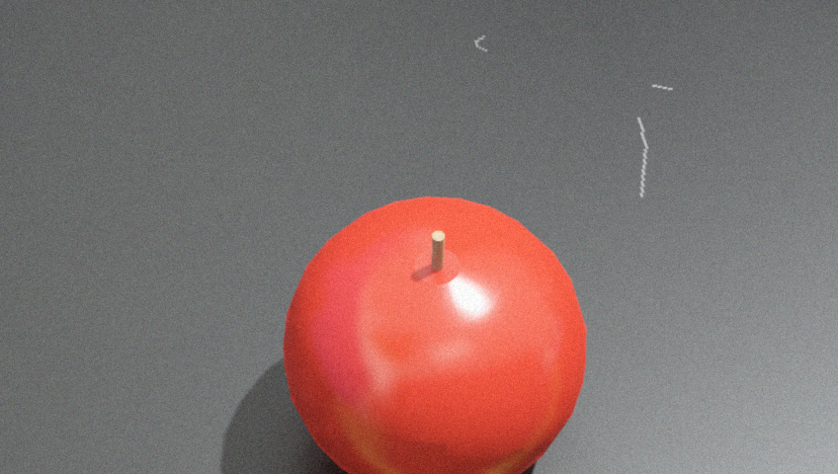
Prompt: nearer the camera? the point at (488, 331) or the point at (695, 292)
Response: point at (488, 331)

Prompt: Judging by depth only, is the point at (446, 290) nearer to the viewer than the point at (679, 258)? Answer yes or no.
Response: Yes

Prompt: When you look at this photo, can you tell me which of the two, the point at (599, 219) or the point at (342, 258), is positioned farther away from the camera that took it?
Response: point at (599, 219)

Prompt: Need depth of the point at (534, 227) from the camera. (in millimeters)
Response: 501

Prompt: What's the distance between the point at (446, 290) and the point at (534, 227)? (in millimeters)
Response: 87

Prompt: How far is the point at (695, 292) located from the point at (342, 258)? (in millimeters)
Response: 101

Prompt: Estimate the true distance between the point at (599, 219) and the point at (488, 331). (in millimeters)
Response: 94

